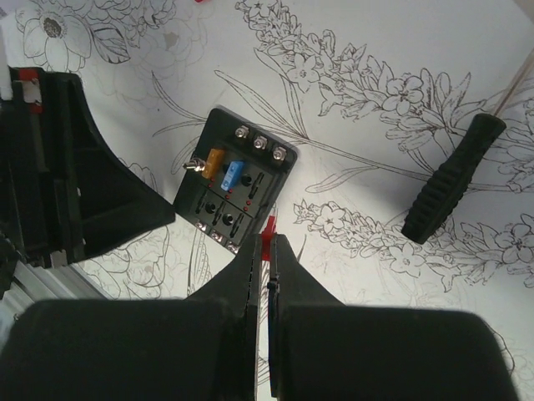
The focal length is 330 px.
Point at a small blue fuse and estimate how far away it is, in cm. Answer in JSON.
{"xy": [232, 175], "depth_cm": 20.5}
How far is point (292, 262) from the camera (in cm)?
10.7
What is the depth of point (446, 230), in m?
0.186
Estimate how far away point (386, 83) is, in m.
0.187
